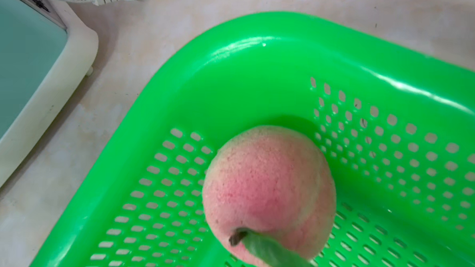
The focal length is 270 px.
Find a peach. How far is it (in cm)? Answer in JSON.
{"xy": [270, 187], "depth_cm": 12.2}
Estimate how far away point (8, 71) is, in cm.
25.4
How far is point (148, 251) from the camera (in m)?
0.162
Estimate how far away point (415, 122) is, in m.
0.098
